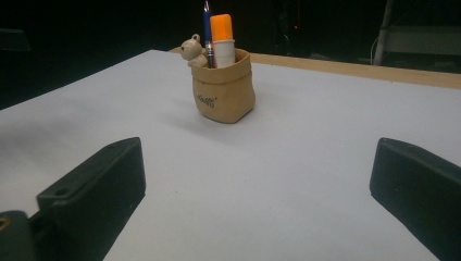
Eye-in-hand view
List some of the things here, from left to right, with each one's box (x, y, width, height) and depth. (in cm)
- beige bear figurine: [180, 34, 28, 32]; 28.0 cm
- brown pen holder: [191, 49, 65, 74]; 28.4 cm
- blue pen: [203, 0, 11, 69]; 31.1 cm
- orange and white marker: [210, 14, 25, 55]; 27.5 cm

